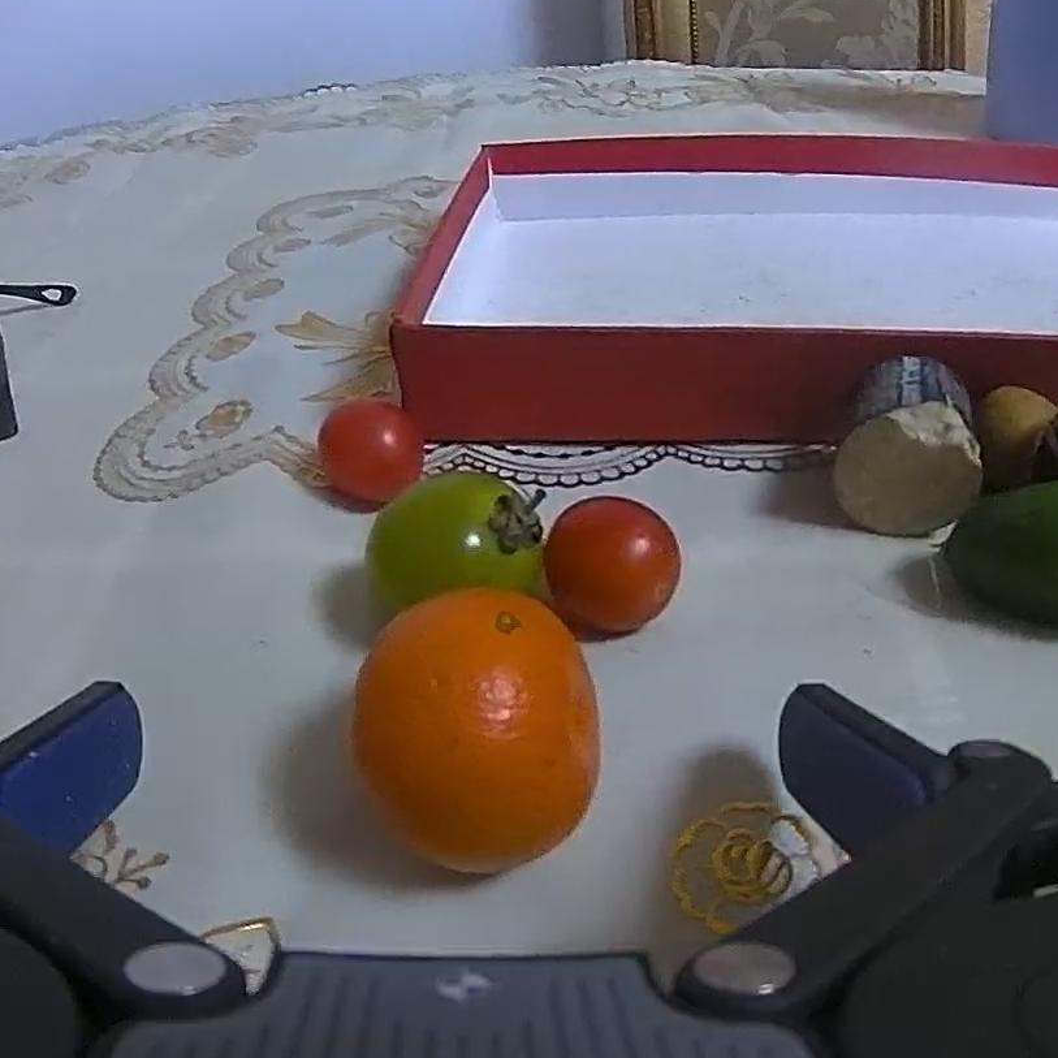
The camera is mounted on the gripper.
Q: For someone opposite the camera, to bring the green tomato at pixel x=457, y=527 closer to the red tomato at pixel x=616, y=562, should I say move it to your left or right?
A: Left
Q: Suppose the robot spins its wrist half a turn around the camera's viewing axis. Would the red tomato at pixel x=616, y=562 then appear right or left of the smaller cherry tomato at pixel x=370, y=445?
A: Left
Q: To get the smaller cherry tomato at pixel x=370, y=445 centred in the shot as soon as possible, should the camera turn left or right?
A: Left
